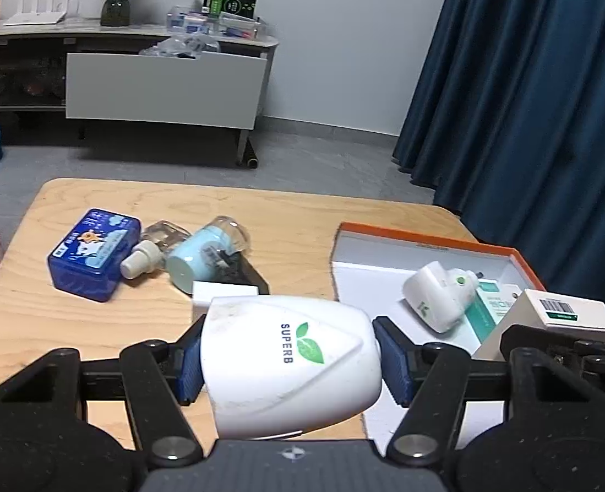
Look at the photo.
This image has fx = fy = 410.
[request] i need the depth for the spot at (568, 10)
[reply] 35.4 in
[request] What depth does the camera see the spot at (193, 32) at?
[reply] 44.1 in
[request] Guess how far the spot at (65, 228) is from the lens.
[reply] 15.0 in
[request] Can you tell how far the spot at (330, 260) is from the camera?
[reply] 17.4 in
[request] The spot at (66, 393) or the spot at (463, 213), farther from camera?
[reply] The spot at (463, 213)
[request] how far between the spot at (66, 393) and the spot at (193, 32)
[reply] 50.9 in
[request] Let me know the depth of the spot at (428, 185).
[reply] 65.5 in
